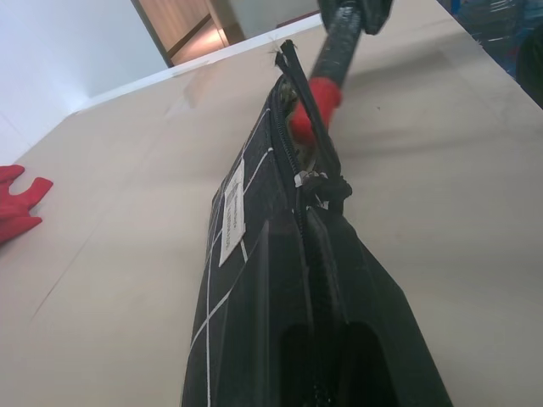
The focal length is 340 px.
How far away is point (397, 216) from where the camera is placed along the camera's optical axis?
0.687ft

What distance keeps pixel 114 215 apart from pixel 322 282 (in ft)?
1.14

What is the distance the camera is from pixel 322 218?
0.08 meters

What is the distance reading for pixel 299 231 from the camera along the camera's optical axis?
80 mm

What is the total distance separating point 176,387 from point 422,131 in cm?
24.8

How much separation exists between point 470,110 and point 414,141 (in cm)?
5.4

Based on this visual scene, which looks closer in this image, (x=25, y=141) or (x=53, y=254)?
(x=53, y=254)

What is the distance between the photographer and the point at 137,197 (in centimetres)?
37.2

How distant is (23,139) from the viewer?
29.62 inches

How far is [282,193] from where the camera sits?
10.4cm

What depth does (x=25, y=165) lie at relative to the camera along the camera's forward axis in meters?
0.66

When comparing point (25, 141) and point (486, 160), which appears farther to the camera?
point (25, 141)

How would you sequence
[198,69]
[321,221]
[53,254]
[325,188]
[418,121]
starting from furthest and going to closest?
[198,69] → [53,254] → [418,121] → [325,188] → [321,221]

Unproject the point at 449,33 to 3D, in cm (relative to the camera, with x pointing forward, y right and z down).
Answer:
(37.3, 20.0, -19.0)

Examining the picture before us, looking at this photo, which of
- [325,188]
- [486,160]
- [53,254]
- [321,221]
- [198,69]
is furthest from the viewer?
[198,69]

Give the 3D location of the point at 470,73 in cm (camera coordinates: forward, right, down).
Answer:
(30.3, 18.2, -11.7)

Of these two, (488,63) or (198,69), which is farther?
(198,69)

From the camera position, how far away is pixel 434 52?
13.82 inches

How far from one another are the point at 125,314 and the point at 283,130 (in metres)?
0.19

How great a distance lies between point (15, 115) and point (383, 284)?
3.061 feet

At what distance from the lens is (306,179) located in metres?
0.10

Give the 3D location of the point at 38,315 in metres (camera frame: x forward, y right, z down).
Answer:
(0.281, -0.198, 0.097)

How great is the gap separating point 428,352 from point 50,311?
314 millimetres
